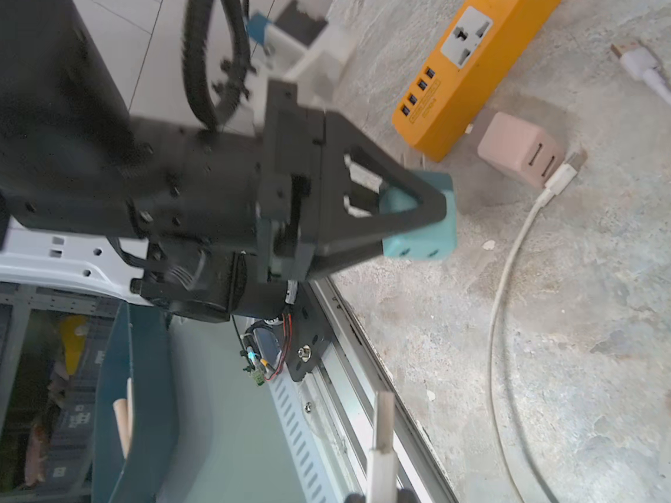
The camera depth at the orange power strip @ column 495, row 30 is 272 millimeters.
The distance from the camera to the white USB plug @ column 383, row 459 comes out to 91 millimeters.
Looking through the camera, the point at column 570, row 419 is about 203 millimeters away.
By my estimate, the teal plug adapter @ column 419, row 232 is 228 millimeters from the camera.
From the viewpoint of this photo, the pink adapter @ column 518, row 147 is 226 millimeters away.
